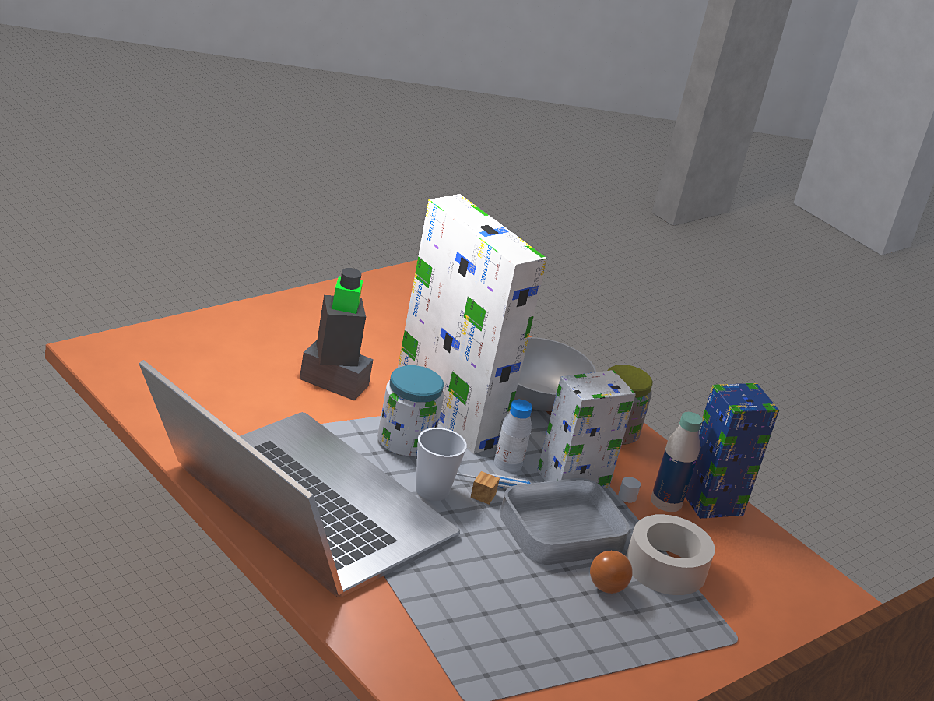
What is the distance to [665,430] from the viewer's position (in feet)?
12.219

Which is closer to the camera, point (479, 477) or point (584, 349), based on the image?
point (479, 477)

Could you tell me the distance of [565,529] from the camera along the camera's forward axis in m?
2.166

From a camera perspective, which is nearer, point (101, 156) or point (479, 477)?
point (479, 477)

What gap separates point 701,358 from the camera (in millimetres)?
4049

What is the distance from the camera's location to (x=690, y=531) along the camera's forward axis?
84.22 inches

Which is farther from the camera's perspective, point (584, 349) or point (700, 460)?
point (584, 349)

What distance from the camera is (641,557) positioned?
6.846ft

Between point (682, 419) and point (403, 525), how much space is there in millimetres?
423

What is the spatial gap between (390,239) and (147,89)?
1090 mm

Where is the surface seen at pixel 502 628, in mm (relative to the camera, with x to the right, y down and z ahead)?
(45, 350, 1972)

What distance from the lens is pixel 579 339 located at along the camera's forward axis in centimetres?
402.1

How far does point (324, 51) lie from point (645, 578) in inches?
136.30

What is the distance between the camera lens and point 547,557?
6.856 feet

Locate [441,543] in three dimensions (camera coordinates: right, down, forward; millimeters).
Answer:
(-34, 257, 2082)

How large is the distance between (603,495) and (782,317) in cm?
225.1

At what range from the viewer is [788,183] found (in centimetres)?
514.2
